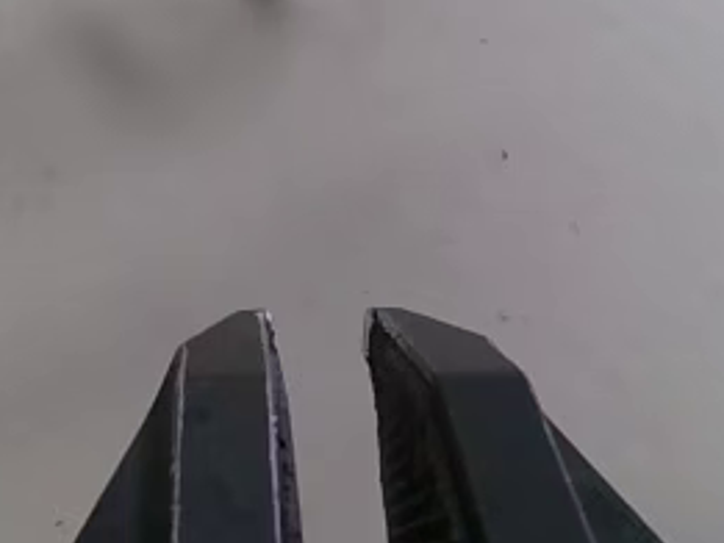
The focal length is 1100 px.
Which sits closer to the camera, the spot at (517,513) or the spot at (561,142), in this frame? the spot at (517,513)
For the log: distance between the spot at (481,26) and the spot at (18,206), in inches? about 3.3 inches
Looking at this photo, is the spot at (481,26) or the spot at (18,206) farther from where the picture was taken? the spot at (481,26)
